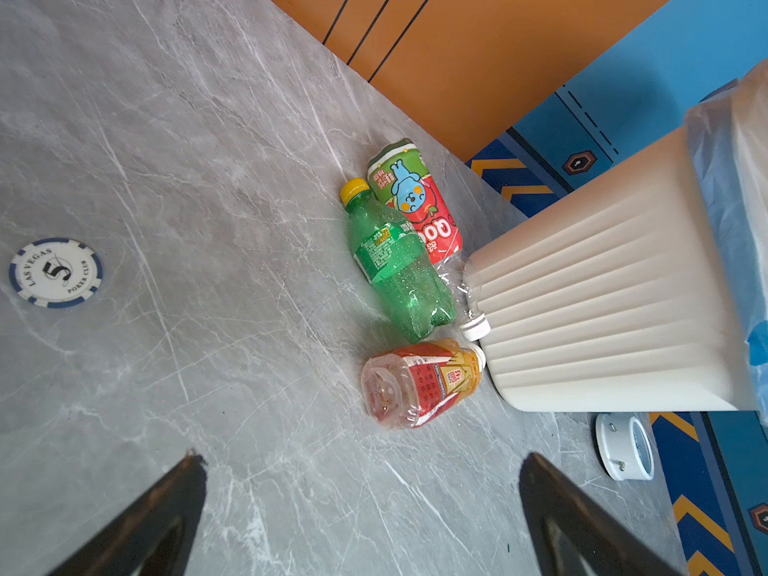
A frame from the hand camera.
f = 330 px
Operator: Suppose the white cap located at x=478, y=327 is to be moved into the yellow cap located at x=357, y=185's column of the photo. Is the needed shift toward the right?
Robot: no
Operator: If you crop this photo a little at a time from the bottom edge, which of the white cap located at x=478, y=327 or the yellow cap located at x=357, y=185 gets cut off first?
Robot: the white cap
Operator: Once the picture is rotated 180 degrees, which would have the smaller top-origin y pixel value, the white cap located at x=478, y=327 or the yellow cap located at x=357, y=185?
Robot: the white cap
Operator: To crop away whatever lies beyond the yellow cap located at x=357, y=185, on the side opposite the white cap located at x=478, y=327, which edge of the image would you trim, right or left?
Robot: left
